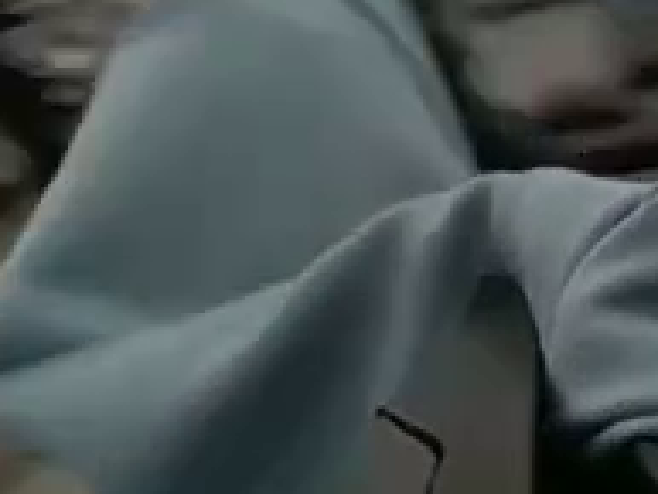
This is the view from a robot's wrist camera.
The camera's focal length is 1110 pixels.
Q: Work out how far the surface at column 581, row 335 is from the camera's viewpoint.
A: It's 91 mm away.
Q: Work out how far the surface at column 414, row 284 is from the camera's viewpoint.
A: It's 123 mm away.
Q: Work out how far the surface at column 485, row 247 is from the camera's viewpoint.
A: It's 116 mm away.
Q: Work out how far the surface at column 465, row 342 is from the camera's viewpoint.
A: It's 89 mm away.
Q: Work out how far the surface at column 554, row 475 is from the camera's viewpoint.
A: It's 85 mm away.
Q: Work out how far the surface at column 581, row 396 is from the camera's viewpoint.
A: It's 85 mm away.
